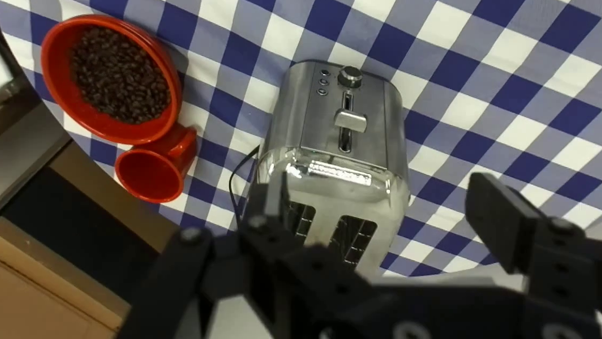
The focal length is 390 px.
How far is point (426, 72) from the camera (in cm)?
45.6
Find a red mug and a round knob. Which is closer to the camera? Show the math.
Red mug: pixel (151, 166), depth ~ 54.0 cm
Round knob: pixel (349, 74), depth ~ 41.2 cm
Compare the depths: 41.2 < 54.0
Closer to the camera: round knob
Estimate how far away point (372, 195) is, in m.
0.332
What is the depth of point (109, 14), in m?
0.465
